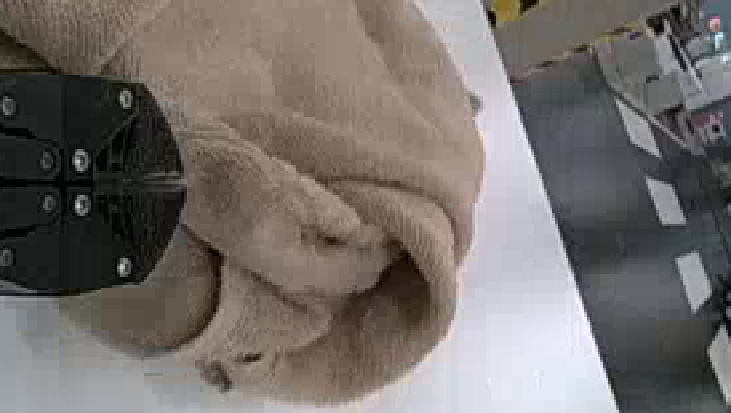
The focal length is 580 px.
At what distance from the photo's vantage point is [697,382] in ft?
16.048

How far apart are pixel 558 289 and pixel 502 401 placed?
0.179 m

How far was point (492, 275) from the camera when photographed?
45.9 cm

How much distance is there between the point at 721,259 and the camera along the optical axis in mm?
9159

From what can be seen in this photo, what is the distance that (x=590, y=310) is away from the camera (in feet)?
10.662

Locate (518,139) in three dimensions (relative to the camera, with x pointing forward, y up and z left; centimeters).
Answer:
(59.5, 7.0, -15.9)

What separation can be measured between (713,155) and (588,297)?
11.666 m

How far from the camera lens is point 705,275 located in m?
7.235

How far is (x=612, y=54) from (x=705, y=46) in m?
5.820

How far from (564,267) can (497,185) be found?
0.128 metres

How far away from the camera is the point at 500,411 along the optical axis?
402 millimetres

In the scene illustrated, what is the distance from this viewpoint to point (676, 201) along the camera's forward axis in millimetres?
7455

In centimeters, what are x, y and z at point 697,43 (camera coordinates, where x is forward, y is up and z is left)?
(1081.6, 313.5, -640.0)

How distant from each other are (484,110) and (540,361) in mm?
234

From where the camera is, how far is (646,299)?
14.291 ft

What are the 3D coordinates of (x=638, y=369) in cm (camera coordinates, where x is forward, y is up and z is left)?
(363.1, -101.9, -171.7)

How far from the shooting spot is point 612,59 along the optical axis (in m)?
6.467
